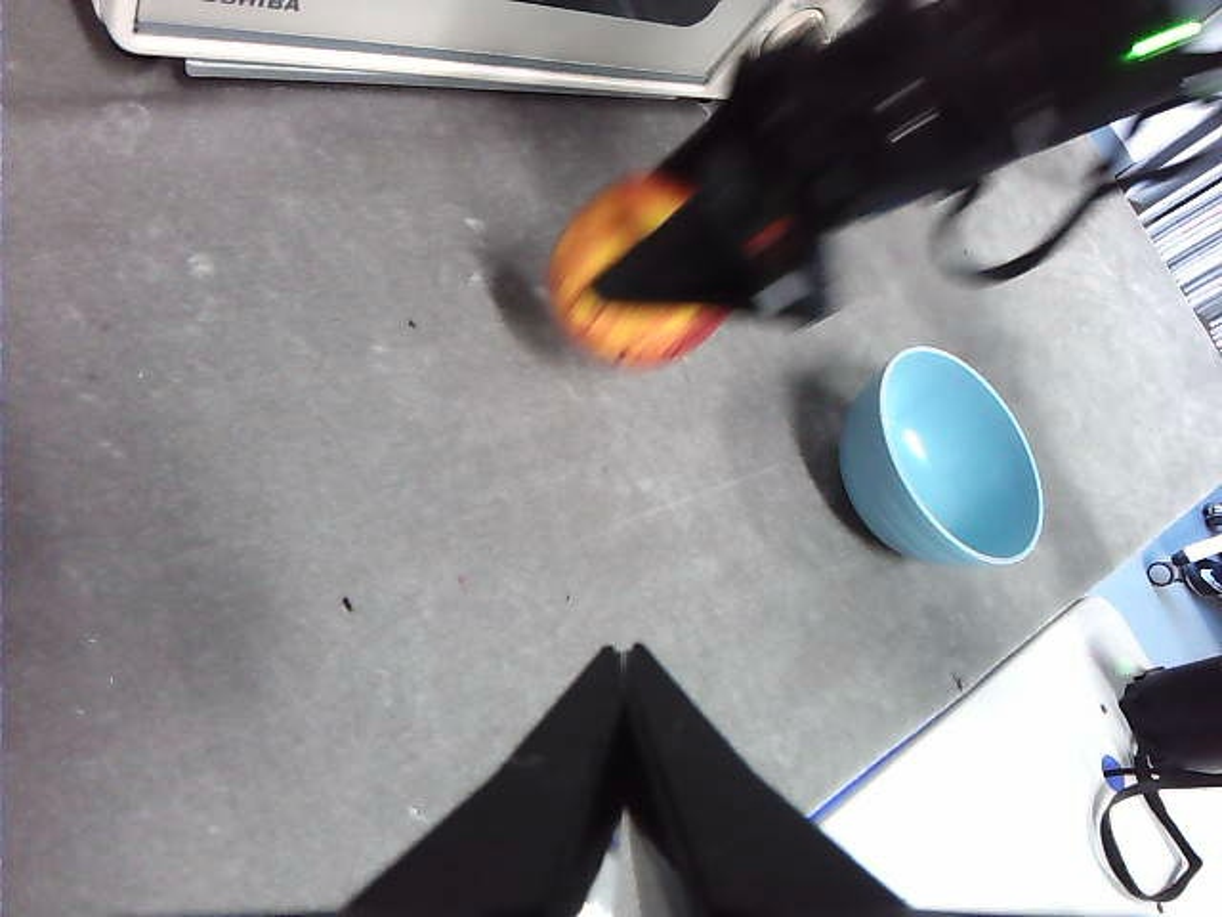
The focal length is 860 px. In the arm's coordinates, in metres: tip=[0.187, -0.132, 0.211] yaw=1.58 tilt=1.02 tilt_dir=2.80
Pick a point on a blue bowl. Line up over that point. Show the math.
Blue bowl: at (940, 476)
Going straight down, the gripper lands at: (313, 859)
Offset right in the picture ≈ 0.313 m
Offset up in the picture ≈ 0.224 m
Picture right, in the arm's axes = (cos(yaw), sin(yaw)) = (cos(1.58), sin(1.58)) = (-0.009, 1.000)
Picture up, in the arm's axes = (-sin(yaw), cos(yaw)) = (-1.000, -0.009)
Move = offset right × picture right + offset up × picture up = 0.313 × (-0.009, 1.000) + 0.224 × (-1.000, -0.009) = (-0.227, 0.311) m
New position = tip + move = (0.187, -0.132) + (-0.227, 0.311) = (-0.040, 0.179) m
Distance to move = √((-0.227)² + 0.311²) = 0.385 m
Lined up before moving (within 0.02 m)? 0.385 ≥ 0.02, so no
